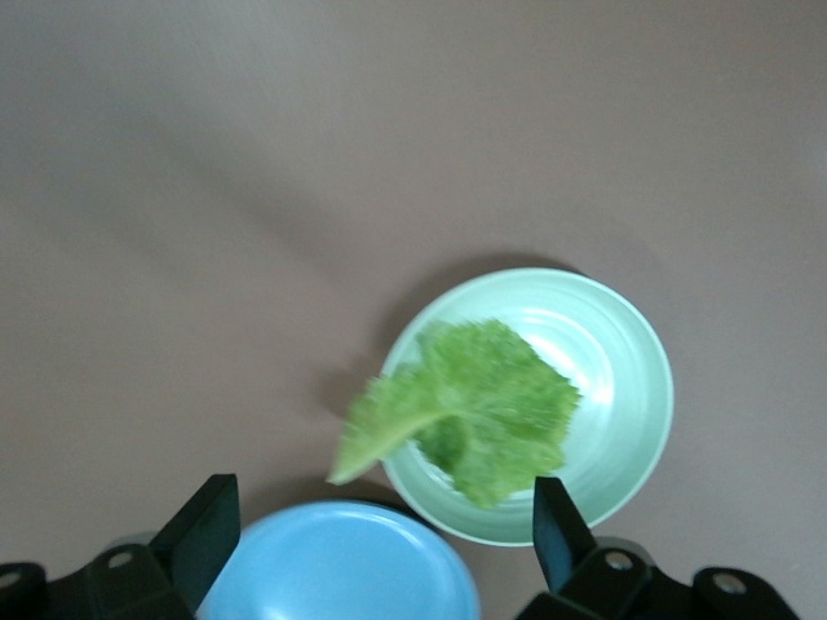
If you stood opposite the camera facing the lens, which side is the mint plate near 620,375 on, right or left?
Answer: Left.
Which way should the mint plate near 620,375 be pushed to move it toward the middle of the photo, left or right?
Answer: Left.
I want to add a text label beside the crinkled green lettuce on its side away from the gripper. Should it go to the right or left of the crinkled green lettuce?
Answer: Right.
